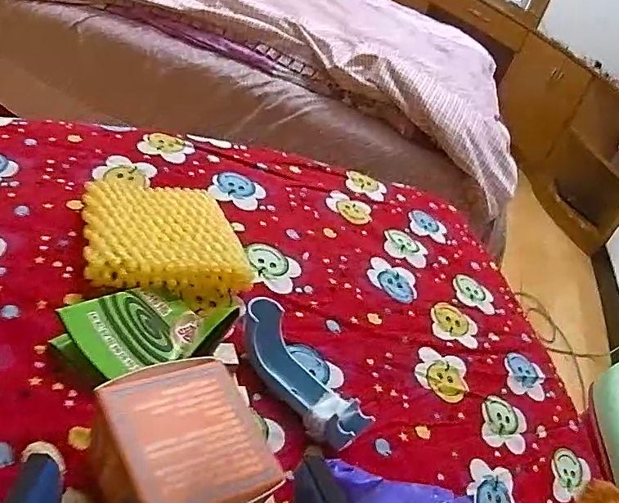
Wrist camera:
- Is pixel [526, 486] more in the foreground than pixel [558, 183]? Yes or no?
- yes
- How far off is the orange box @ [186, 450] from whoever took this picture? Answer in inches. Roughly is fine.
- approximately 5 inches
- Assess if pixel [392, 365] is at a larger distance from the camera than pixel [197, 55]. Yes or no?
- no
